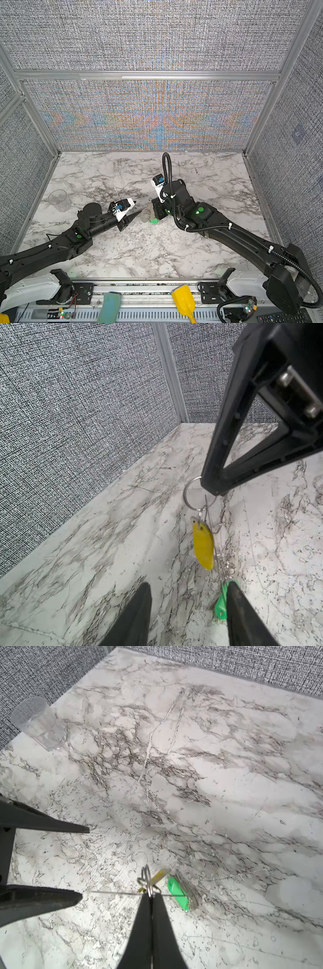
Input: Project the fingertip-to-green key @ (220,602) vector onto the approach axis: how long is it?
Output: 3.7 in.
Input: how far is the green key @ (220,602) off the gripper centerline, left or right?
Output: Right 1.9 in.
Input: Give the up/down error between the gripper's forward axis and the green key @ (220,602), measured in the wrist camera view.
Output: Down 6.0 in.
